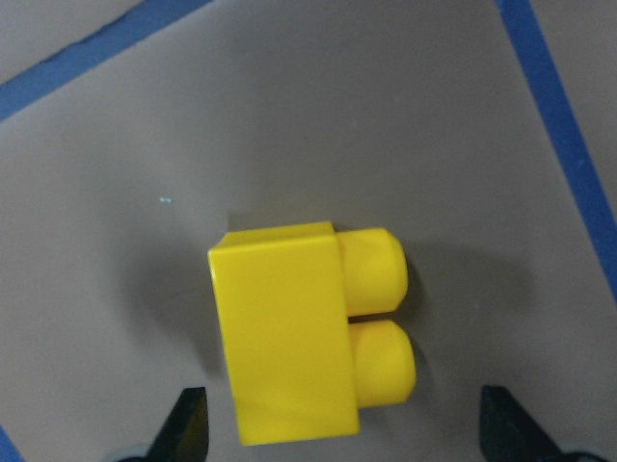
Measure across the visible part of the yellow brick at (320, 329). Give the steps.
Physical size: about 5.7 cm
Edges: (222, 341), (393, 321)
Size in the image = sqrt((393 - 222)^2 + (341 - 321)^2) = 172 px
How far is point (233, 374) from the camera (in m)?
0.135
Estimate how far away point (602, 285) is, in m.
0.161
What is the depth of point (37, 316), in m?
0.167
